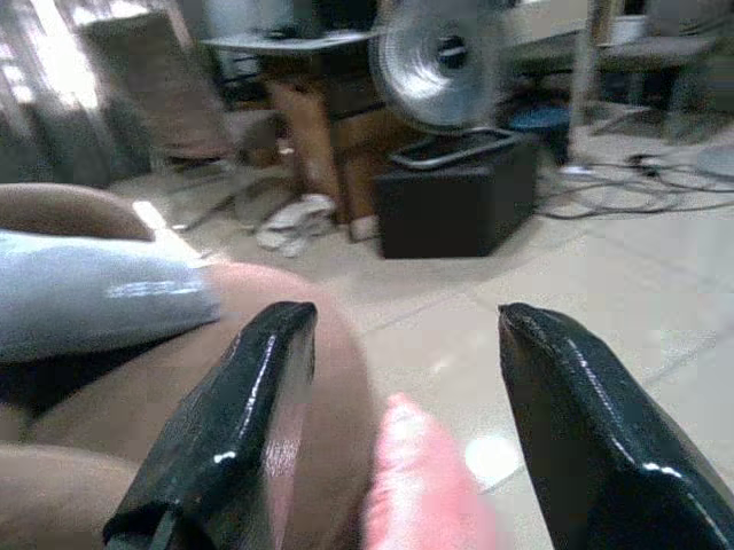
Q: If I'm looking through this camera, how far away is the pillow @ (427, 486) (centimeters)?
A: About 52.8 cm.
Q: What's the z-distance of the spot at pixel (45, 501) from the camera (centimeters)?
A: 33.6 cm, roughly.
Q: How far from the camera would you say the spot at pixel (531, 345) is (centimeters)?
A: It's about 8.2 cm away.
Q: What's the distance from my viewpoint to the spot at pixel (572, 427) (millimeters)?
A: Roughly 67 mm from the viewpoint.
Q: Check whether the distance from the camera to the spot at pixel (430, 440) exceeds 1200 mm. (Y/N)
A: N
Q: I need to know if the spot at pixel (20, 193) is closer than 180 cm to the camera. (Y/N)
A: Y
